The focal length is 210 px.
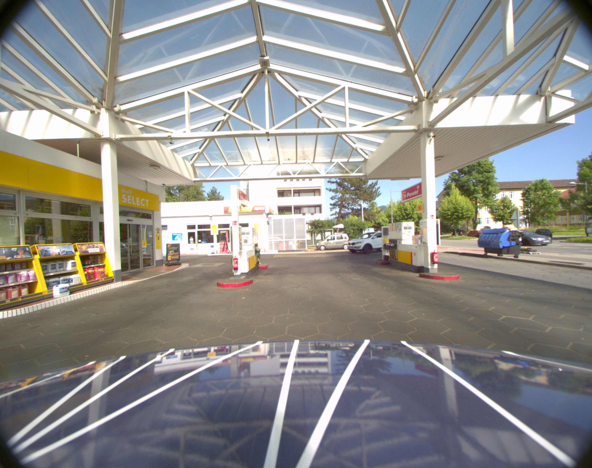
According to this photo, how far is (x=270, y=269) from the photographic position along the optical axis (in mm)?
10753

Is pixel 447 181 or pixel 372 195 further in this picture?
pixel 447 181

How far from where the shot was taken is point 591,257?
38.8 ft

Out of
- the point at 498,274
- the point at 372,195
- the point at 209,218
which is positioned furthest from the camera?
the point at 372,195

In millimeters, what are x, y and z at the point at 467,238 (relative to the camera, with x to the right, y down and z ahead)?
(25933, 306, 31578)

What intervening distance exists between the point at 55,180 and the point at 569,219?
3503 inches

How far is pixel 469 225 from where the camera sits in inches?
2332

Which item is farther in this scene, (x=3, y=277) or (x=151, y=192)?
(x=151, y=192)

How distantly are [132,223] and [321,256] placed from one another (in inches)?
457

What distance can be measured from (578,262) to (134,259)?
71.9ft

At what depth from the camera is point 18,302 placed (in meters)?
4.82

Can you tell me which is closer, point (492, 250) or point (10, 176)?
point (10, 176)

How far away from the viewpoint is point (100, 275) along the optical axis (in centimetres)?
670

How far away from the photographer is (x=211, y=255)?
18313 mm

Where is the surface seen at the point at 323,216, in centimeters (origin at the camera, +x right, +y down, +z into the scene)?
(401, -304, 3112)

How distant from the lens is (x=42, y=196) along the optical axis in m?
5.69

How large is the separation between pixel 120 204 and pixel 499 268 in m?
15.7

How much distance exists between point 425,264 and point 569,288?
334 centimetres

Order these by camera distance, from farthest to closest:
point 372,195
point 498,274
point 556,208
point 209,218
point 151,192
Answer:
point 556,208 → point 372,195 → point 209,218 → point 151,192 → point 498,274

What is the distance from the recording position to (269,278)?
819 cm

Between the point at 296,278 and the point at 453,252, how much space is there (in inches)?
553

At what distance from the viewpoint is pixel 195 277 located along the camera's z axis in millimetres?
9166

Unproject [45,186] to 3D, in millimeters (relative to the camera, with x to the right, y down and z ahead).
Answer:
(-6989, -1389, 5765)
